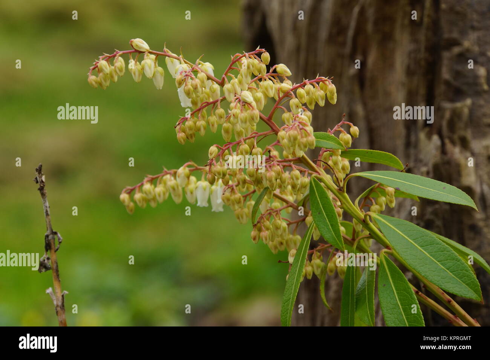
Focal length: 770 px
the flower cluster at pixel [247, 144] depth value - 30.0 cm
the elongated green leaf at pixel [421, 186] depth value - 30.6 cm
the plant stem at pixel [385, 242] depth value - 30.1 cm
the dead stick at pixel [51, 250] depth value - 28.1 cm
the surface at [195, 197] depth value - 32.9 cm
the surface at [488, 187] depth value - 39.5 cm
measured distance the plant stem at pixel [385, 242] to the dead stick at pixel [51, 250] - 12.7 cm
